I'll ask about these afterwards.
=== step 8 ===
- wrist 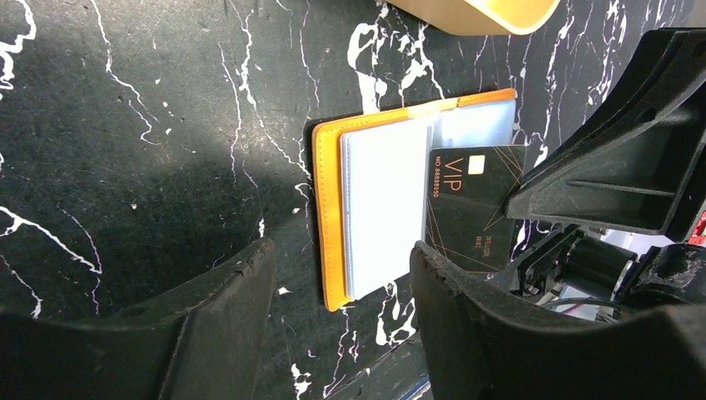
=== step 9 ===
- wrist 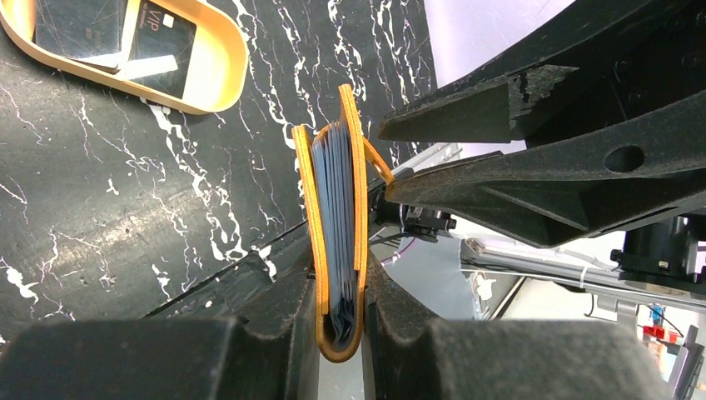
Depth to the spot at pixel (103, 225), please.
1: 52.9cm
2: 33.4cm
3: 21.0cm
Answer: 2: 33.4cm
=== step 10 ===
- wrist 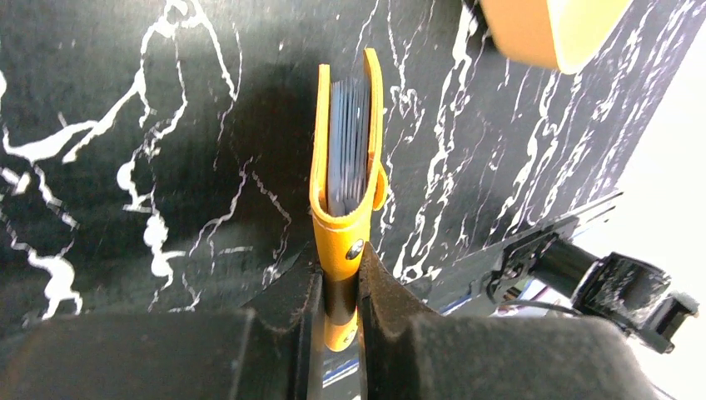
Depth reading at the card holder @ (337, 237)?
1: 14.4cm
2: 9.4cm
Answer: 2: 9.4cm
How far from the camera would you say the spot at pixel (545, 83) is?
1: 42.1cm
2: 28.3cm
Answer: 2: 28.3cm
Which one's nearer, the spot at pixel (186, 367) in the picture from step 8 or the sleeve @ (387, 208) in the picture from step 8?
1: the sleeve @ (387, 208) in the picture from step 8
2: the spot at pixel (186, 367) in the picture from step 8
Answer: 2: the spot at pixel (186, 367) in the picture from step 8
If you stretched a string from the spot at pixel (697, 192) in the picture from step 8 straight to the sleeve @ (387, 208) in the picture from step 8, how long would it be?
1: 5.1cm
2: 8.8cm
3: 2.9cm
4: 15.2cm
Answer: 4: 15.2cm
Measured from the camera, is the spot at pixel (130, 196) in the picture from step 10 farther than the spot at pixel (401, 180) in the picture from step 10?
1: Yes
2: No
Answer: 2: No
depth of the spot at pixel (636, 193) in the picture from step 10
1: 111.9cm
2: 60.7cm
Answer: 2: 60.7cm
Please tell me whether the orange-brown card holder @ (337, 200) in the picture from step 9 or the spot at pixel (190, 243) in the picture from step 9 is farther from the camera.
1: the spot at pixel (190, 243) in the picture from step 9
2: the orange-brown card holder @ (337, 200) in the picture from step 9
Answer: 1: the spot at pixel (190, 243) in the picture from step 9
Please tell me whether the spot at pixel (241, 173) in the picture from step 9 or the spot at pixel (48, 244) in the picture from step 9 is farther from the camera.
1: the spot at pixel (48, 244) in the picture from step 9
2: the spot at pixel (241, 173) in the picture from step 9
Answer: 2: the spot at pixel (241, 173) in the picture from step 9
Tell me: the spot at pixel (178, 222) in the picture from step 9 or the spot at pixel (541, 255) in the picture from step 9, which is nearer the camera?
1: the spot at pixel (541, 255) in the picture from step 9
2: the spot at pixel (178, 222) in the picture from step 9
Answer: 2: the spot at pixel (178, 222) in the picture from step 9
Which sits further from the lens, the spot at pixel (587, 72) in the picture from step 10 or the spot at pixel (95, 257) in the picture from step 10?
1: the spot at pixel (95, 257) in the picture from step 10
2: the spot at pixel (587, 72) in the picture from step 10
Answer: 2: the spot at pixel (587, 72) in the picture from step 10
